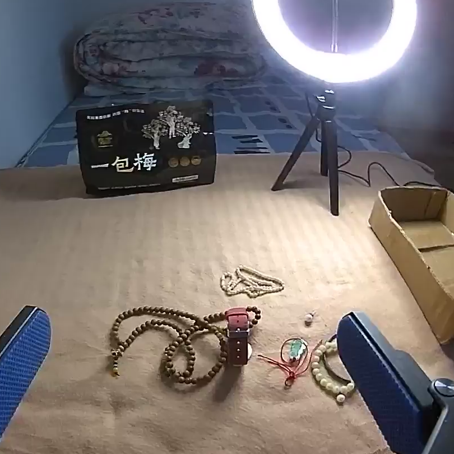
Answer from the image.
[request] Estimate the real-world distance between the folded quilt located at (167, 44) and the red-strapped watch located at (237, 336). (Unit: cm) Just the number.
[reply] 109.7
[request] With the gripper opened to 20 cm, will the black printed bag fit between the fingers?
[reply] yes
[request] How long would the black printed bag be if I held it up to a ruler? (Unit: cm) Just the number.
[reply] 23.7
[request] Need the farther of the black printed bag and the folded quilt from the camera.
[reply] folded quilt
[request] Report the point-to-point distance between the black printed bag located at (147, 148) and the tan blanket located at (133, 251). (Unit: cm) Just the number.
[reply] 19.2
